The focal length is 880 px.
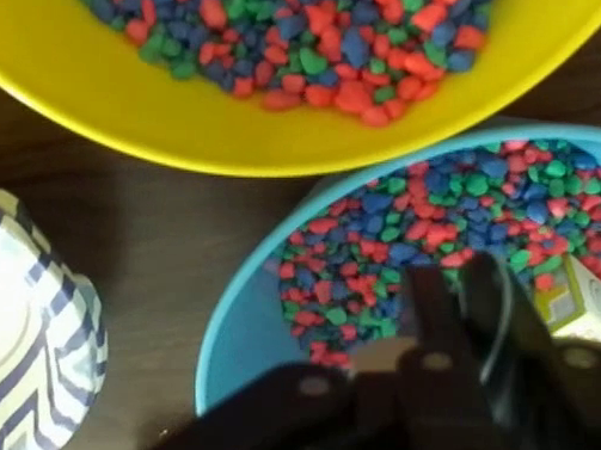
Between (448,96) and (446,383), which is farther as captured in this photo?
(448,96)

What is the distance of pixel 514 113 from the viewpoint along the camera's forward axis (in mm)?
281

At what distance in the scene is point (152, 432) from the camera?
364 millimetres

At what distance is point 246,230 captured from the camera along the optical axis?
0.308 m

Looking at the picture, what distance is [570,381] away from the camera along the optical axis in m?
0.122

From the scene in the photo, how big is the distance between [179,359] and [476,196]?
13.3cm

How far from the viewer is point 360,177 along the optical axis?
0.728ft

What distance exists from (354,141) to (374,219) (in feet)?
0.238

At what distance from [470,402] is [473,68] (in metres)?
0.126

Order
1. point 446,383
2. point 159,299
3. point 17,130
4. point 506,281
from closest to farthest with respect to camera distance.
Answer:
point 446,383, point 506,281, point 17,130, point 159,299

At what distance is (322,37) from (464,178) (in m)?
0.085

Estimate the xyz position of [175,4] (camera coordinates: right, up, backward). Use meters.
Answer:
(-0.032, 0.057, -0.224)

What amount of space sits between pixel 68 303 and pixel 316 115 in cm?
9.6

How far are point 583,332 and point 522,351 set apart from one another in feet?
0.543

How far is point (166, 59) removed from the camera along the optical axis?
22.9 cm

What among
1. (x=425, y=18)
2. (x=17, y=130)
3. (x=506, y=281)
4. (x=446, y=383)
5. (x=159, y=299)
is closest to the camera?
(x=446, y=383)

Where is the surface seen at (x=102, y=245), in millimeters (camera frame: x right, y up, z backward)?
(-69, -7, -306)

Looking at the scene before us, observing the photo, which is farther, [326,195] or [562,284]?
[562,284]

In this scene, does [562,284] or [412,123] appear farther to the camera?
[562,284]

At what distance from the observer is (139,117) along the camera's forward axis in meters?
0.213

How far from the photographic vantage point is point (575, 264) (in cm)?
30.4

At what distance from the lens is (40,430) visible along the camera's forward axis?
298 mm

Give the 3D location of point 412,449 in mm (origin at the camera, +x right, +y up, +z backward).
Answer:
(13, -26, -102)
